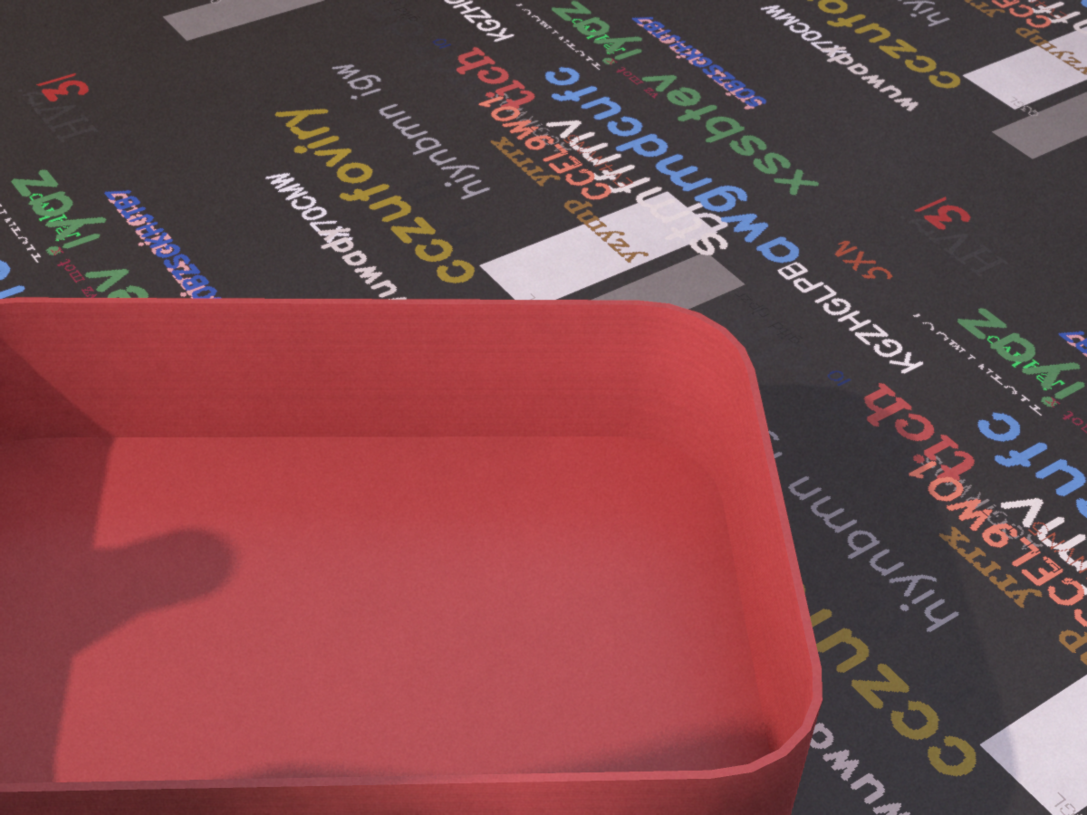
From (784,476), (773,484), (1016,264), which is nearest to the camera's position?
(773,484)

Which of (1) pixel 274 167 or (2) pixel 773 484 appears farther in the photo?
(1) pixel 274 167

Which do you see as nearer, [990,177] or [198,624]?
[198,624]

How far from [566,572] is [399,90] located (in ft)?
1.05

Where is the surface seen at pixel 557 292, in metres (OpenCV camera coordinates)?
(0.006, -0.049, 0.722)

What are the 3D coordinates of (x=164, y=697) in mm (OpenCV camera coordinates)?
(-124, 95, 553)

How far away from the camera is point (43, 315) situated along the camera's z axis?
59.6cm

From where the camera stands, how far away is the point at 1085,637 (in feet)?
1.96

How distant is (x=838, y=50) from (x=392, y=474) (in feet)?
1.26

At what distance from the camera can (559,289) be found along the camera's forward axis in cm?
72.3

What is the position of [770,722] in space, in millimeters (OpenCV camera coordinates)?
(74, 102, 550)

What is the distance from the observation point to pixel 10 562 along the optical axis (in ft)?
1.94

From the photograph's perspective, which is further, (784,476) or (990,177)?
(990,177)

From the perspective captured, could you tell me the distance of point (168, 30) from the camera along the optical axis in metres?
0.86

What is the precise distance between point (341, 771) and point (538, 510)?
0.434ft

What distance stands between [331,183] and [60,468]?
0.680 ft

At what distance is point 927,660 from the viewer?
23.08 inches

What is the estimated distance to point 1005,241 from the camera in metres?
0.77

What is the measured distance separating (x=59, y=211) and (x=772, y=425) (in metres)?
0.33

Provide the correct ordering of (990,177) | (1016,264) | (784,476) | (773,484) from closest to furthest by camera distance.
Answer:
(773,484) → (784,476) → (1016,264) → (990,177)

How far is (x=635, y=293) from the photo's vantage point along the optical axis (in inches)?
28.49

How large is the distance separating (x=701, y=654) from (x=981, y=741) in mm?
97

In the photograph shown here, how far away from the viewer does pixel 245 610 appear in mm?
582
